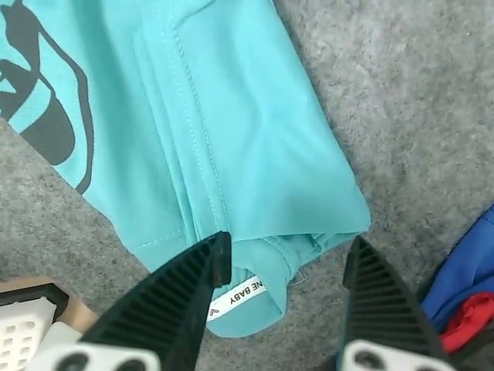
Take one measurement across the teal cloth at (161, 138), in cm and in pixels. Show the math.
Physical span ≈ 13.2 cm
Opposite edges: (92, 204), (282, 24)
Span in the image = √((282 - 92)² + (204 - 24)²) = 262 px
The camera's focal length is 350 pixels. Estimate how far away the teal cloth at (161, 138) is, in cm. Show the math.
Depth = focal length · physical span / span in the image = 350 · 13.2 / 262 = 17.6 cm
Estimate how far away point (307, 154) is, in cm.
18.3
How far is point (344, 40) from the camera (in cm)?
17.6
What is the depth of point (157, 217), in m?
0.19
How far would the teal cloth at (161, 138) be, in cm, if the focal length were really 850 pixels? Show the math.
Depth = focal length · physical span / span in the image = 850 · 13.2 / 262 = 42.8 cm
